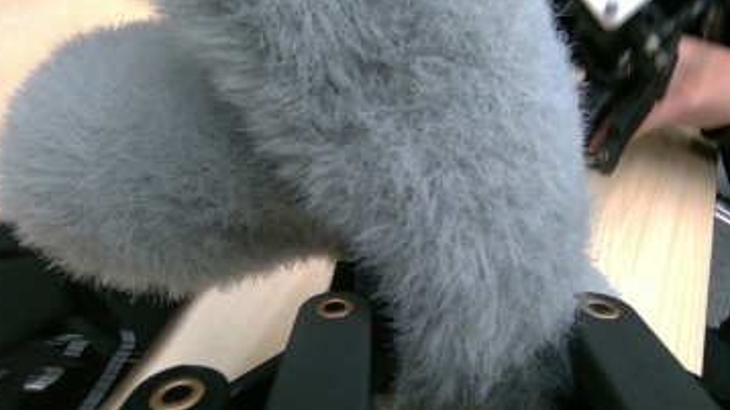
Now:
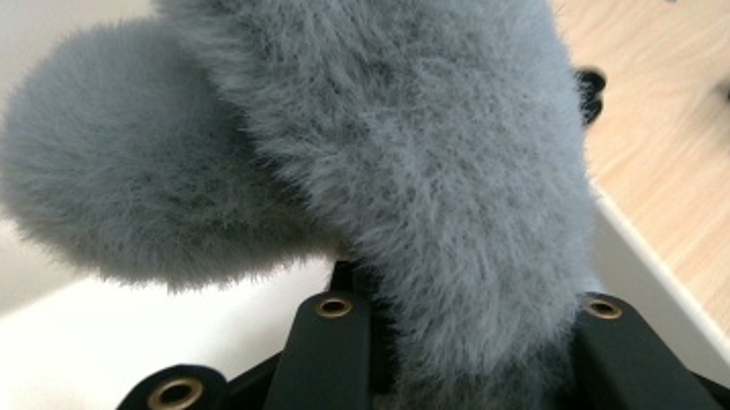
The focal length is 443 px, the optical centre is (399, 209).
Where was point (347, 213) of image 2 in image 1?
moved
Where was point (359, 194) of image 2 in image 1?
moved
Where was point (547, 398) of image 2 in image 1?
moved
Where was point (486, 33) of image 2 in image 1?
moved
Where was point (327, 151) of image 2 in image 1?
moved
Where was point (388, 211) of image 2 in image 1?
moved
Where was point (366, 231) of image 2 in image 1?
moved
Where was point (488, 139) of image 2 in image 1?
moved
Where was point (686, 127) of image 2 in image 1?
hidden
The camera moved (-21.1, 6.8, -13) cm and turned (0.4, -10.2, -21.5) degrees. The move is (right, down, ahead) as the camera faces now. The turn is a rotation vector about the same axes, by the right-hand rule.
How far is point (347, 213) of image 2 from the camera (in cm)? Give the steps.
In image 1: it moved, so can't triangulate
Estimated depth: about 7.1 cm
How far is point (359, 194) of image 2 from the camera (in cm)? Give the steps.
In image 1: it moved, so can't triangulate
Estimated depth: about 7.0 cm
